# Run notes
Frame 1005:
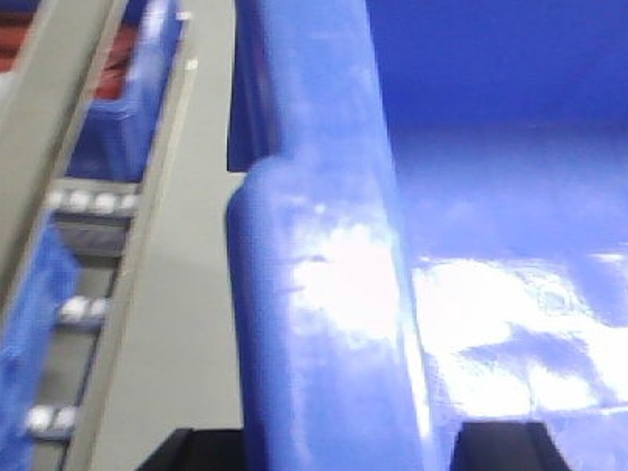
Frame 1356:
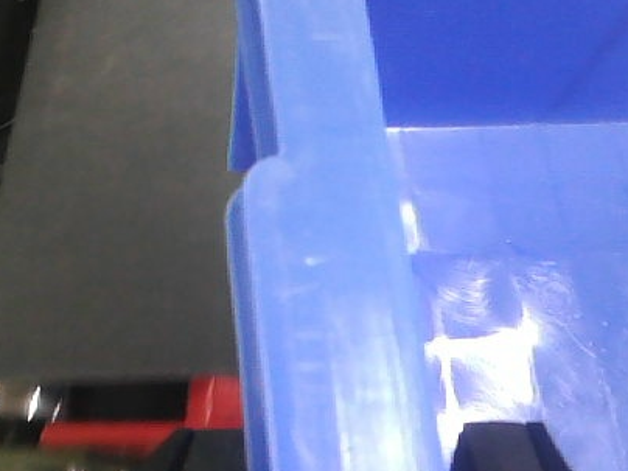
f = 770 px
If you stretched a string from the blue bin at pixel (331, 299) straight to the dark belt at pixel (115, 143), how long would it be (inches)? Roughly 20.5 in
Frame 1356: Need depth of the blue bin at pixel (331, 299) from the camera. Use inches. Roughly 3.7 in
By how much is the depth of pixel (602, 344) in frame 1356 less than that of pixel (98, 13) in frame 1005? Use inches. 8.4 in
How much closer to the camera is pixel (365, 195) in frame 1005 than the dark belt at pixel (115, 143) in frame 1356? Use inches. 19.0 in
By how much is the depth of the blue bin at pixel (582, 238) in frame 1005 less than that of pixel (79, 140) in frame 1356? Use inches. 11.3 in
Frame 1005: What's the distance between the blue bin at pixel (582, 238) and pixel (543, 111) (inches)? Roughly 2.1 in
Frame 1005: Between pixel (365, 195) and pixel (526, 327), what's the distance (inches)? Roughly 7.7 in
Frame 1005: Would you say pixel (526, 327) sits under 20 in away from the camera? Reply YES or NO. YES
